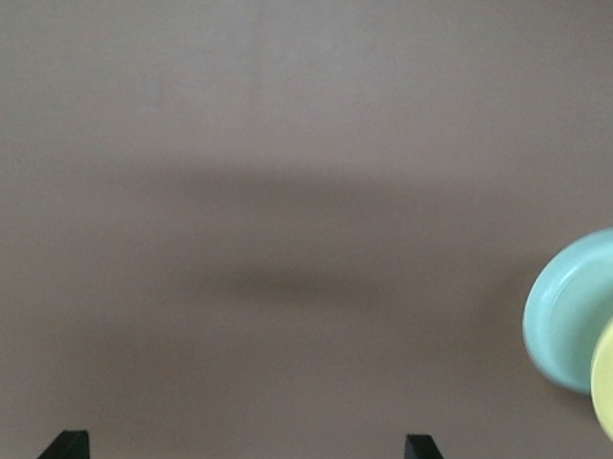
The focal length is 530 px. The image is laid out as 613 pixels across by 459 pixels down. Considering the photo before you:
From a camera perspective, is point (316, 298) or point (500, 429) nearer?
point (316, 298)

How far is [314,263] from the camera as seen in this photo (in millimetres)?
541

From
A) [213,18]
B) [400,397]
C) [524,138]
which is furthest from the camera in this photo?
[400,397]

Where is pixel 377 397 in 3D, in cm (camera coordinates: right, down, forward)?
(7.7, 18.4, 58.0)

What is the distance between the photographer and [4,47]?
0.481 m

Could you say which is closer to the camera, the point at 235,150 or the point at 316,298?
the point at 235,150

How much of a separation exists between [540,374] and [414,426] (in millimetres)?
148

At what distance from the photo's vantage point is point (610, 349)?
48.0cm

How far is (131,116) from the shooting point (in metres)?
0.500

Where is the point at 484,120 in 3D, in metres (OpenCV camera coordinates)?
(0.168, -0.103, 0.514)

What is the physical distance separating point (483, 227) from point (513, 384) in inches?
7.16

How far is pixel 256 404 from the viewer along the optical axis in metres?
0.576

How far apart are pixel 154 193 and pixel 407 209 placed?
24.9 cm

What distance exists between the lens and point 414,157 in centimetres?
51.9

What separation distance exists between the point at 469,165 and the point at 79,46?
1.260 ft

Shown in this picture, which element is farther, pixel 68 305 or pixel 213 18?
pixel 68 305

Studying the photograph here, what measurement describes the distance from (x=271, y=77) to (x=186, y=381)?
0.328 metres

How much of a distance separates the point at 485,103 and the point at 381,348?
266mm

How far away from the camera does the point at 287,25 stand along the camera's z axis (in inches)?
19.16

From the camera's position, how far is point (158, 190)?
1.697 ft

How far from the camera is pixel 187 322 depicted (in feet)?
1.808

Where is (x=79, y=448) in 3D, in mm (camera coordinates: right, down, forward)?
(-61, 59, 138)

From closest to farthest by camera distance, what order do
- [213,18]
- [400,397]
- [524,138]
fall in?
[213,18], [524,138], [400,397]
